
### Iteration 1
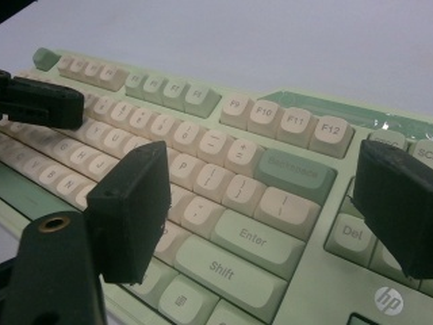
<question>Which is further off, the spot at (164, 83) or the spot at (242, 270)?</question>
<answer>spot at (164, 83)</answer>
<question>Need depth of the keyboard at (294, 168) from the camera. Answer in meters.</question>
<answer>0.137</answer>
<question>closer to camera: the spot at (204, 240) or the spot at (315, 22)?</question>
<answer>spot at (204, 240)</answer>

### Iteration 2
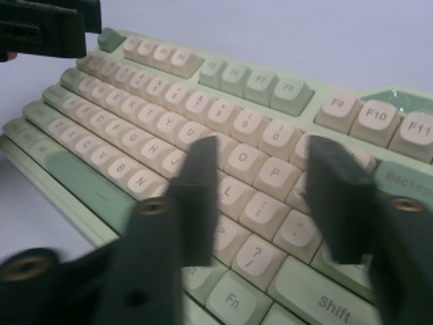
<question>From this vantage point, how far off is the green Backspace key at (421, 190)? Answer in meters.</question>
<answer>0.106</answer>
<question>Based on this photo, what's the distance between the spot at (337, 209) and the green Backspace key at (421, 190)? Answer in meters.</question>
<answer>0.055</answer>
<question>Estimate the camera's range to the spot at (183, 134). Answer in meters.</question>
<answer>0.167</answer>
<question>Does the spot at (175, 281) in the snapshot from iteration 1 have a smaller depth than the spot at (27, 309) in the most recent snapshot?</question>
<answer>No</answer>
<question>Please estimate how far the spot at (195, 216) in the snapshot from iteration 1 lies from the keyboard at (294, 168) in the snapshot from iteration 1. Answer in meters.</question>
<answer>0.052</answer>
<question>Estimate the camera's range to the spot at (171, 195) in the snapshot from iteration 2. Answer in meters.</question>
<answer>0.077</answer>
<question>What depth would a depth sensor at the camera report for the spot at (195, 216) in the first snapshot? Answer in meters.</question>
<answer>0.143</answer>
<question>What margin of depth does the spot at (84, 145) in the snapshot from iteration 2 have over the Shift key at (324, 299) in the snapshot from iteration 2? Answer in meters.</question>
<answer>0.089</answer>
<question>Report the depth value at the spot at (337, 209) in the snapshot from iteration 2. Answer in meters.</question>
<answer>0.076</answer>
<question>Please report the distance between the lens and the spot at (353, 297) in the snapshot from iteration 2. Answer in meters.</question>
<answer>0.099</answer>
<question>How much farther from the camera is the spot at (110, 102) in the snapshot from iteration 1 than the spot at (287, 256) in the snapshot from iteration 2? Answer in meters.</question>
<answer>0.092</answer>
